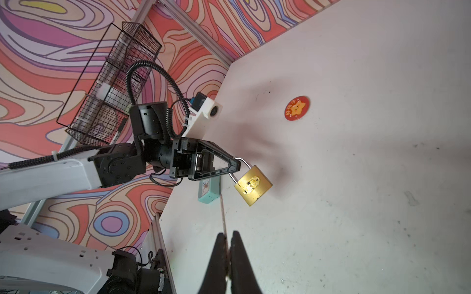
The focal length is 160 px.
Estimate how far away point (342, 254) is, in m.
0.182
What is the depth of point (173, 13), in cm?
65.2
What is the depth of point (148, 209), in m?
0.711
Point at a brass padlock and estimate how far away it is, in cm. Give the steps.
Position in the image: (254, 184)
Opposite edges: (235, 188), (258, 168)
Apparent span = √((258 - 235)² + (188 - 168)²) = 30 px
Real span ≈ 4.6 cm
Depth = focal length × real span / apparent span = 160 × 4.6 / 30 = 24.5 cm
